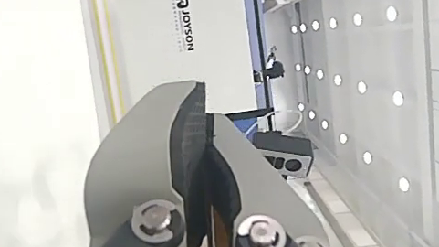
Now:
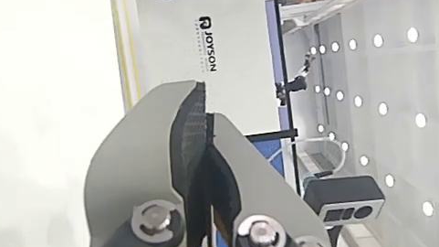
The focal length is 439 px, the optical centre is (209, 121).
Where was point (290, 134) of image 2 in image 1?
[267, 112]
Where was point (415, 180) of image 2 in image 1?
[392, 157]
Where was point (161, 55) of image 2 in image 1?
[138, 33]
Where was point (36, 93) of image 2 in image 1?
[6, 86]
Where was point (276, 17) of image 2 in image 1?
out of view
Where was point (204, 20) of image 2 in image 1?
out of view
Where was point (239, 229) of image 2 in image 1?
on the gripper
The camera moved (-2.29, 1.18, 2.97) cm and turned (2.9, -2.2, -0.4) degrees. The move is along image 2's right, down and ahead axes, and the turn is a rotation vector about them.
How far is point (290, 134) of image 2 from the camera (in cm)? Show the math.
In image 1: (267, 112)
Lens distortion: small
Corrected for the turn = (267, 112) rotated by (-2.9, 2.2, 0.4) degrees = (284, 135)
Shift in x = 284 - 290 = -6 px, too small to triangulate
Depth ≈ 328.6 cm
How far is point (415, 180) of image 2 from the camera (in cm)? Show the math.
In image 1: (392, 157)
Lens distortion: small
Corrected for the turn = (392, 157) rotated by (-2.9, 2.2, 0.4) degrees = (413, 182)
Shift in x = 413 - 415 = -2 px, too small to triangulate
Depth ≈ 630.2 cm
